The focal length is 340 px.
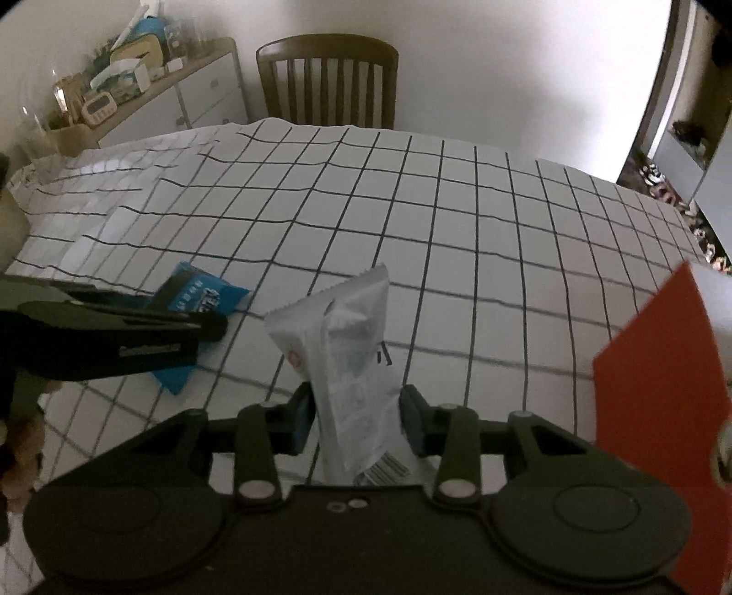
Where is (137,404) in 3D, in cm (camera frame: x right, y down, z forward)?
(-15.7, 6.5, 19.8)

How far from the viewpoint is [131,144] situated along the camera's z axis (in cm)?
43.4

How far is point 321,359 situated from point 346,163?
0.28m

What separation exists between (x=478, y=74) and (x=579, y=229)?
0.78 meters

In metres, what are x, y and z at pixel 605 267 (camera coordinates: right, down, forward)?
(0.228, -0.042, 0.254)

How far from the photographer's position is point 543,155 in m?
0.91

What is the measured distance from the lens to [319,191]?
31.5 cm

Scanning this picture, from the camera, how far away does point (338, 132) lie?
0.38m

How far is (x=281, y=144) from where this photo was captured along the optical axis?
0.37 metres

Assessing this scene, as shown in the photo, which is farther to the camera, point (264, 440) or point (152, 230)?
point (152, 230)

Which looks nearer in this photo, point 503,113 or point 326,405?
point 326,405

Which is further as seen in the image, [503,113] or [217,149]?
[503,113]

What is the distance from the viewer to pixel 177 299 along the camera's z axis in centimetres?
20.2

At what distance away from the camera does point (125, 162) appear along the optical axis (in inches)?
15.53

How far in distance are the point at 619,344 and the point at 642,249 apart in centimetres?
18.9

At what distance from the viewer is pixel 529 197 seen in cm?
30.6

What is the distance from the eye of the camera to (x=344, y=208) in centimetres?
29.8

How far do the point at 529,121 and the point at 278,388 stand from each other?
1.06 meters

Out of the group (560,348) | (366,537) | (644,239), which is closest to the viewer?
(366,537)

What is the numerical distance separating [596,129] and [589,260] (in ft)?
3.00

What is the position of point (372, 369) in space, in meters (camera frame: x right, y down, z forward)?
(0.005, 0.023, 0.136)

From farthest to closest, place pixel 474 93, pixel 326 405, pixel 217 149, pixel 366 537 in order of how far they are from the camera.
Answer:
1. pixel 474 93
2. pixel 217 149
3. pixel 326 405
4. pixel 366 537

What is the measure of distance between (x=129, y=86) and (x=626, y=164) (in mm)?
2955
